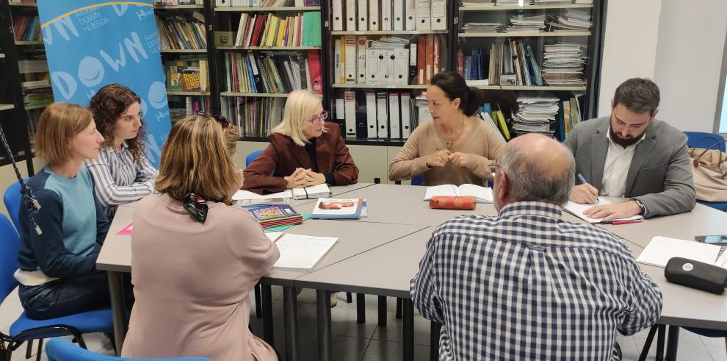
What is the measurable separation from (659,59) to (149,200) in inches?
151

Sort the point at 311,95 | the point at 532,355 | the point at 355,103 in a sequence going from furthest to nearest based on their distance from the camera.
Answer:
1. the point at 355,103
2. the point at 311,95
3. the point at 532,355

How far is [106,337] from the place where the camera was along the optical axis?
2.72 meters

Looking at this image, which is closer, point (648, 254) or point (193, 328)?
point (193, 328)

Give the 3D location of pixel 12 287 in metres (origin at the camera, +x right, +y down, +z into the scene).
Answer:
(-1.34, 0.41, 2.04)

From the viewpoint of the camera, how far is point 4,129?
415cm

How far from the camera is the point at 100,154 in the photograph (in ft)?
8.36

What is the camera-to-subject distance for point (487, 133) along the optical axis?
310cm

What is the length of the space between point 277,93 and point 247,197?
2.18 meters

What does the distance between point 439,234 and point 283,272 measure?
73 cm

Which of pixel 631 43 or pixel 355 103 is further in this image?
pixel 355 103

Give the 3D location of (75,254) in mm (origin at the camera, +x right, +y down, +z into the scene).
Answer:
(-1135, 292, 2111)

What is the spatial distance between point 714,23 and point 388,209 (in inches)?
120

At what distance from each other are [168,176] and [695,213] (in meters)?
2.16

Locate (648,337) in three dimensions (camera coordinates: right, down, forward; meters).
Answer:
(1.28, 0.71, 2.41)

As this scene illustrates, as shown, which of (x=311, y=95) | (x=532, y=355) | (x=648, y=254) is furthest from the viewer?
(x=311, y=95)

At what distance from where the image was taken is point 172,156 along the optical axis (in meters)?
1.60

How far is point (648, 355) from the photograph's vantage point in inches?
100

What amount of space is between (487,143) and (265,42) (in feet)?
7.57

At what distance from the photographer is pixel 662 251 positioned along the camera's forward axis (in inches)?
73.4

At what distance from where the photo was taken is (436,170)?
312 centimetres

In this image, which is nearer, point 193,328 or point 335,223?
point 193,328

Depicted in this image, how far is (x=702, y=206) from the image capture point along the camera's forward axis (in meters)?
2.45
